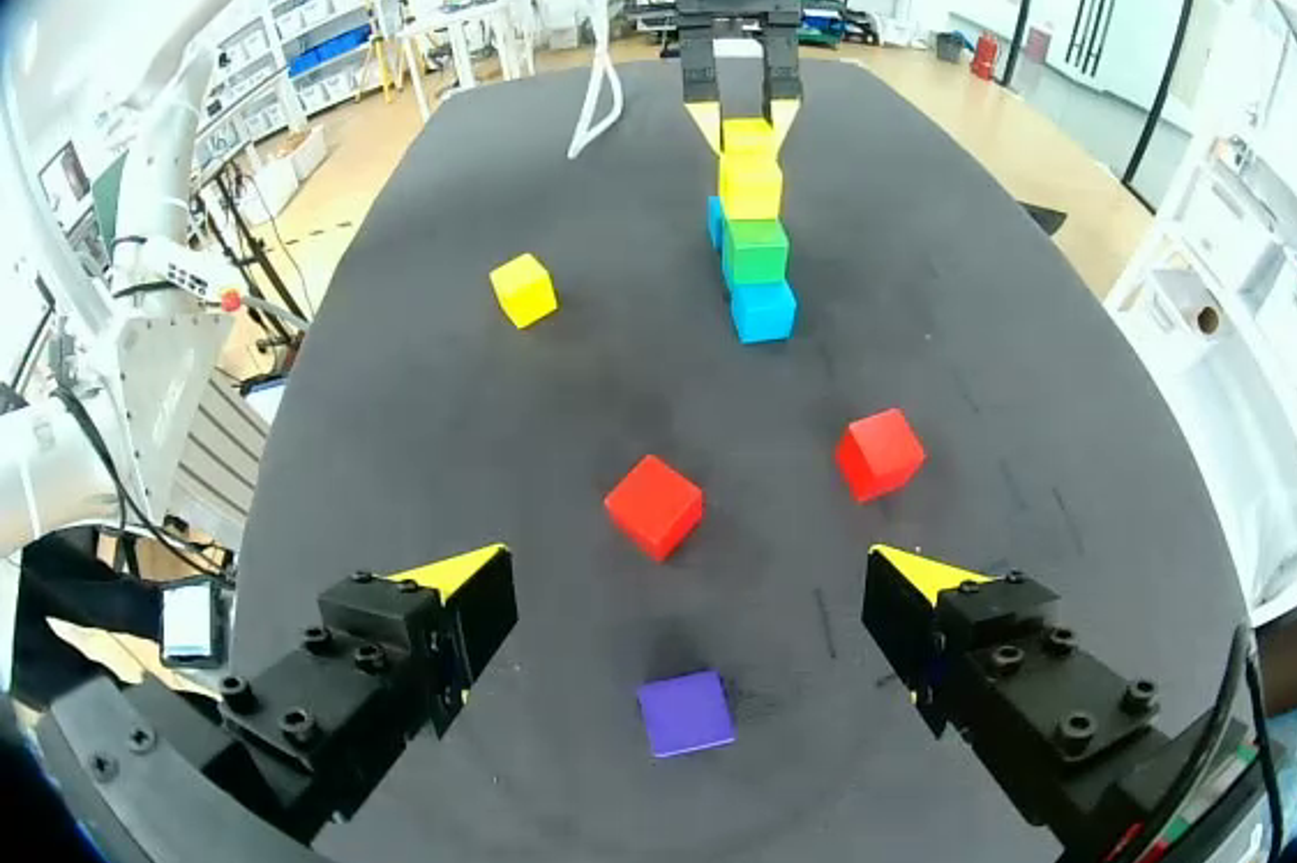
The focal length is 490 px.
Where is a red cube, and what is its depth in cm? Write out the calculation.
Location: (654, 504)
Edge pixels: (627, 535), (684, 478)
Span in pixels = sqrt((684 - 627)**2 + (535 - 478)**2) = 81 px
Actual span ~ 3.4 cm
Depth = focal length * actual span / span in pixels = 490 * 3.4 / 81 = 20.6 cm
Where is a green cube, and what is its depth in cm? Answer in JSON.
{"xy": [755, 243], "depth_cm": 25.6}
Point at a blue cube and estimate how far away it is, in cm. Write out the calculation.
Location: (762, 305)
Edge pixels: (732, 314), (794, 310)
Span in pixels = sqrt((794 - 732)**2 + (314 - 310)**2) = 62 px
Actual span ~ 3.6 cm
Depth = focal length * actual span / span in pixels = 490 * 3.6 / 62 = 28.5 cm
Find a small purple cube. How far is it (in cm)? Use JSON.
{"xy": [684, 711], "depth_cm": 14.6}
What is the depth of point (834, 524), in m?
0.22
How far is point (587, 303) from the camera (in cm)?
31.0
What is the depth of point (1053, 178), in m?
2.08
